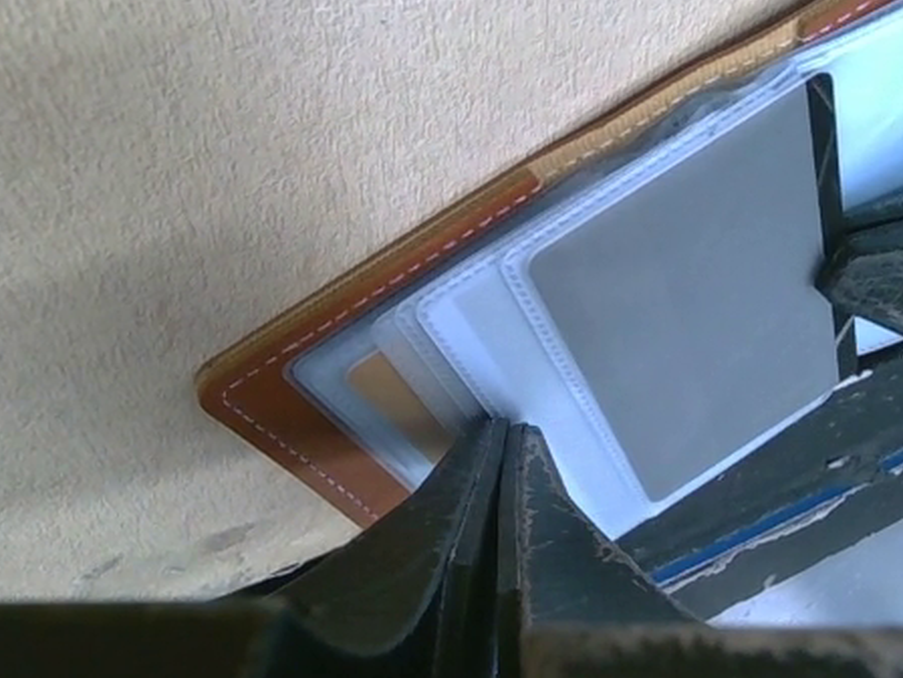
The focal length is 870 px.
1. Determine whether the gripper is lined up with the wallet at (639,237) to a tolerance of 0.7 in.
no
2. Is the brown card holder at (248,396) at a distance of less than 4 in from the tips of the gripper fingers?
yes
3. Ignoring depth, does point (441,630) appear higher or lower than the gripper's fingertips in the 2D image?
In the 2D image, point (441,630) appears lower than the gripper's fingertips.
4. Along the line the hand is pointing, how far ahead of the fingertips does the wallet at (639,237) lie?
It's 16 mm.
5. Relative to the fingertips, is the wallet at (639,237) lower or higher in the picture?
The wallet at (639,237) is higher in the picture.
